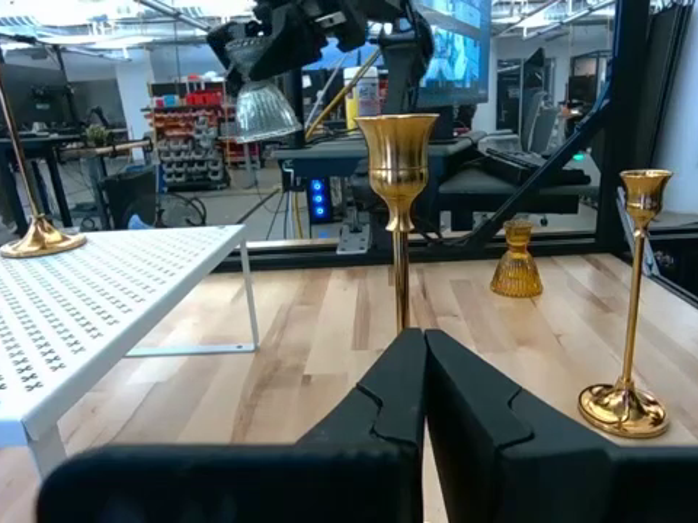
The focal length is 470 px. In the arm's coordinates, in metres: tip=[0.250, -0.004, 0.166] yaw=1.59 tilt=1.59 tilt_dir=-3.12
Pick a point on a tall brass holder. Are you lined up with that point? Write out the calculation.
Tall brass holder: pixel (397, 132)
Where the gripper would land if lowered straight down: below the picture
Gap right in the picture ~ -0.002 m
Gap up in the picture ~ 0.080 m
Picture right, in the arm's axes = (cos(yaw), sin(yaw)) = (cos(1.59), sin(1.59)) = (-0.019, 1.000)
Picture up, in the arm's axes = (-sin(yaw), cos(yaw)) = (-1.000, -0.019)
Move = gap right * picture right + gap up * picture up = -0.002 * (-0.019, 1.000) + 0.080 * (-1.000, -0.019) = (-0.080, -0.004) m
Goal = tip + move = (0.250, -0.004) + (-0.080, -0.004) = (0.170, -0.008) m
Distance to move = sqrt((-0.080)**2 + (-0.004)**2) = 0.080 m
Lined up (within 0.02 m)? 0.080 >= 0.02, so no
